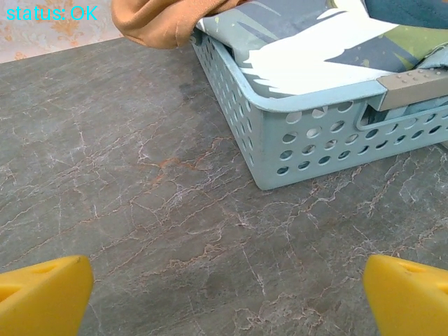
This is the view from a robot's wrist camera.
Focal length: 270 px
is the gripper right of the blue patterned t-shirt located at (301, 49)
No

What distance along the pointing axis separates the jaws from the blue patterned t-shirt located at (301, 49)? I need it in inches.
Around 3.5 in

